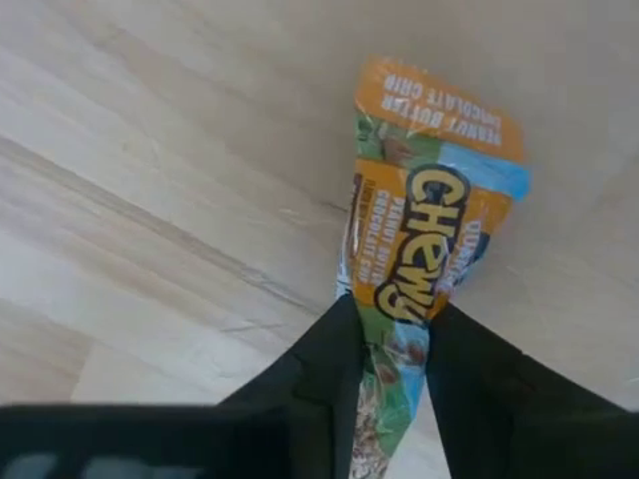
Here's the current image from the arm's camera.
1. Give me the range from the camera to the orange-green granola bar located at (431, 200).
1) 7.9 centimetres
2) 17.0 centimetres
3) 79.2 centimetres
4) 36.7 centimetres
1) 7.9 centimetres
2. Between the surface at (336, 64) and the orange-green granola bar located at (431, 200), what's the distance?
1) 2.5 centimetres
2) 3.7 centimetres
2) 3.7 centimetres
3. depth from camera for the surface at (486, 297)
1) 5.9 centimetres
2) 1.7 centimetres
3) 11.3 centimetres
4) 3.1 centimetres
3) 11.3 centimetres
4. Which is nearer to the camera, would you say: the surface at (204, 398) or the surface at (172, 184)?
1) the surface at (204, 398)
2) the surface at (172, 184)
2) the surface at (172, 184)
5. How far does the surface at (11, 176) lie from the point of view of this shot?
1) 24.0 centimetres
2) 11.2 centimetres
2) 11.2 centimetres
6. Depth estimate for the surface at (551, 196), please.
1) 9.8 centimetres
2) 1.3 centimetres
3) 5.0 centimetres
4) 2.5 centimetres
1) 9.8 centimetres
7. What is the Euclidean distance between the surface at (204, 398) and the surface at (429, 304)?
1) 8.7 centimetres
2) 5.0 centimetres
1) 8.7 centimetres
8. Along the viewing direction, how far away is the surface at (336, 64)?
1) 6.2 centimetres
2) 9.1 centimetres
2) 9.1 centimetres
